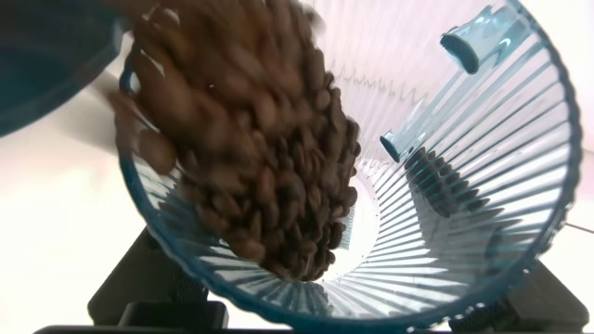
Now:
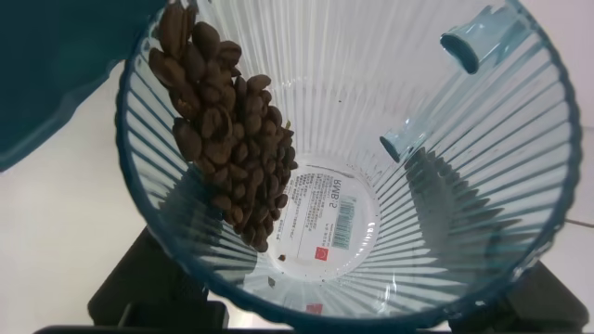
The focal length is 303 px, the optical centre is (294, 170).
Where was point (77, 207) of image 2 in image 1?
[36, 155]
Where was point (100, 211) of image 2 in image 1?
[60, 161]
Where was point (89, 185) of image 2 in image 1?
[52, 129]
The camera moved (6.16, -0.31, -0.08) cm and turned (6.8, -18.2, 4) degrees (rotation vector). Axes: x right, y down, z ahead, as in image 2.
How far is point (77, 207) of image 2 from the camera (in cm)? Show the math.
In image 1: (36, 155)
Lens distortion: small
Without the rotation = (36, 155) rotated by (-6.8, 18.2, -4) degrees = (170, 203)
Disparity in x = 170 − 77 = 93 px
Pixels from centre = 170 − 294 = -124 px
Depth = (focal length × move right − pixels from centre × move ahead) ÷ disparity = (303 × 6.16 − (-124) × (-0.08)) ÷ 93 = (1866.48 − 9.92) ÷ 93 = 1856.56 ÷ 93 = 20.0 cm
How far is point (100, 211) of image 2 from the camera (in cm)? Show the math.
In image 1: (60, 161)
Lens distortion: small
Without the rotation = (60, 161) rotated by (-6.8, 18.2, -4) degrees = (187, 207)
Disparity in x = 187 − 100 = 87 px
Pixels from centre = 187 − 294 = -107 px
Depth = (focal length × move right − pixels from centre × move ahead) ÷ disparity = (303 × 6.16 − (-107) × (-0.08)) ÷ 87 = (1866.48 − 8.56) ÷ 87 = 1857.92 ÷ 87 = 21.4 cm
